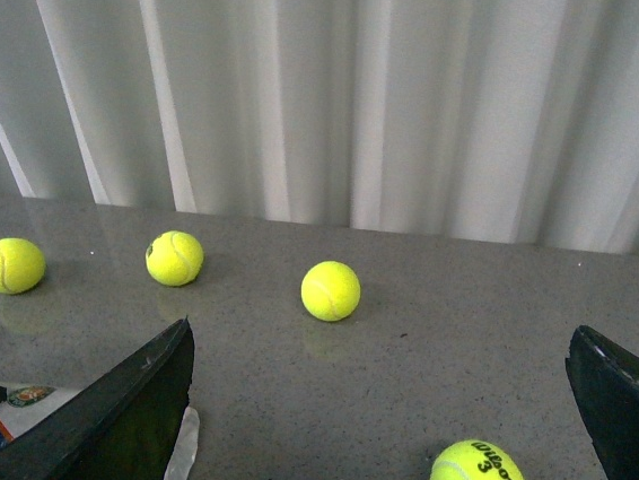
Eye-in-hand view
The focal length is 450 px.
The point at x=16, y=111 appears at a camera distance of 69.6 centimeters.
The point at x=492, y=137 appears at a camera distance of 59.9 centimeters.
The point at x=406, y=27 appears at a camera distance of 53.8 centimeters.
The point at x=431, y=108 appears at a camera distance of 60.2 centimeters.
The point at x=447, y=90 appears at a camera distance of 59.1 centimeters.
The point at x=479, y=433 appears at a camera distance of 39.4 centimeters.
